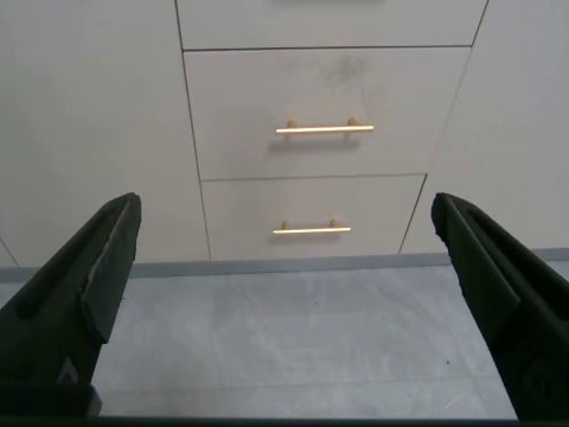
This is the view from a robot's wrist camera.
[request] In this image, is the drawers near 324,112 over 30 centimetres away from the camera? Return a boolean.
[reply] true
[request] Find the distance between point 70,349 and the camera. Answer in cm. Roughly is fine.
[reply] 8 centimetres or so.
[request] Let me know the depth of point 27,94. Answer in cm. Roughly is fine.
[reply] Close to 55 centimetres.
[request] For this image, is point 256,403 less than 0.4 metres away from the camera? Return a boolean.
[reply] false
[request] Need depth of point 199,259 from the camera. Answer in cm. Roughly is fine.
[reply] Looks like 86 centimetres.
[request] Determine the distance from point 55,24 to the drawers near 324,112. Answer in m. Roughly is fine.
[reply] About 0.41 metres.
